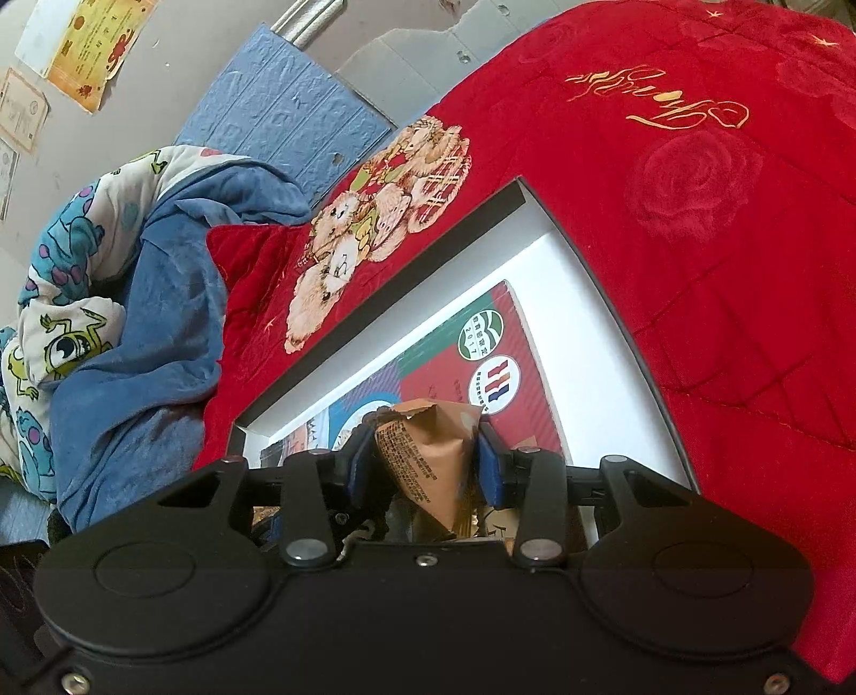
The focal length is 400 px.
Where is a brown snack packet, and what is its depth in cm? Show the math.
Pixel: (426, 438)
Edge pixels: (411, 500), (430, 399)
Apparent size = √((430 - 411)² + (500 - 399)²) = 103 px
True size ≈ 3.4 cm
Distance = focal length × true size / apparent size = 400 × 3.4 / 103 = 13.2 cm
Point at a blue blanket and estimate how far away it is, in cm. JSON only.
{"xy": [126, 416], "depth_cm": 43.3}
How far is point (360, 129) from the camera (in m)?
0.789
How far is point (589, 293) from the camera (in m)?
0.172
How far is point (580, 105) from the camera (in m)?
0.252
